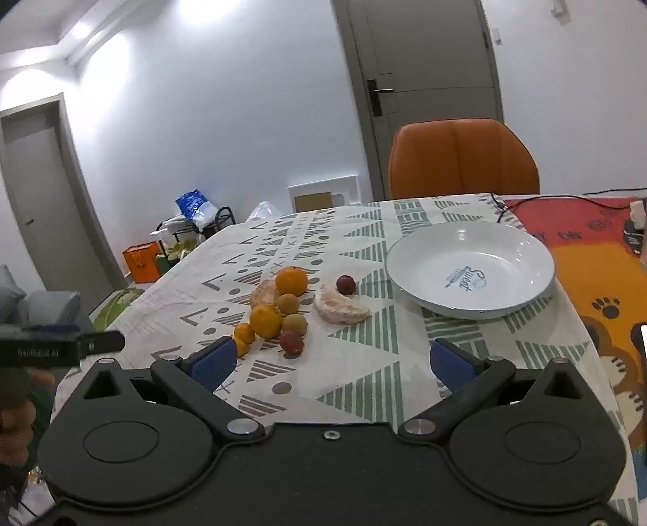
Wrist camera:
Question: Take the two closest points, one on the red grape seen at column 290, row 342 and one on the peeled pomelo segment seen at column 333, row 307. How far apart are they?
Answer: 4.3 cm.

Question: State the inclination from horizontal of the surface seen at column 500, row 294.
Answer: 4°.

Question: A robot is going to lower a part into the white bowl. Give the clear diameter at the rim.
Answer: 19.0 cm.

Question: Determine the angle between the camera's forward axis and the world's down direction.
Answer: 63°.

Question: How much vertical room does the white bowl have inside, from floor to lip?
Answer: 3.2 cm.

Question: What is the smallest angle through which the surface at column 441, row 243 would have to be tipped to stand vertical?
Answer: 51°.

